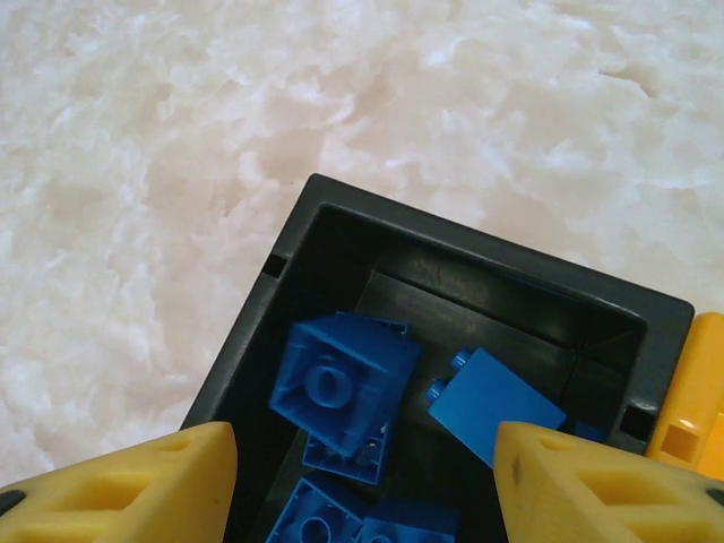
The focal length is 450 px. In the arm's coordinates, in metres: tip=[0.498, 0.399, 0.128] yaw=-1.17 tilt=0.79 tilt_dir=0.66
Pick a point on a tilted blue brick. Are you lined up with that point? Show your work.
Tilted blue brick: at (341, 386)
Going straight down, the gripper lands at: (427, 429)
Offset right in the image ~ -0.026 m
Offset up in the image ~ 0.016 m
Image right, in the arm's axes = (cos(yaw), sin(yaw)) = (cos(-1.17), sin(-1.17)) = (0.390, -0.921)
Image up, in the arm's axes = (-sin(yaw), cos(yaw)) = (0.921, 0.390)
Move = offset right * image right + offset up * image up = -0.026 * (0.390, -0.921) + 0.016 * (0.921, 0.390) = (0.005, 0.030) m
Target = tip + move = (0.498, 0.399) + (0.005, 0.030) = (0.503, 0.429) m
Length of the move = sqrt(0.005**2 + 0.030**2) = 0.030 m
Lined up (within 0.02 m)? 0.030 >= 0.02, so no
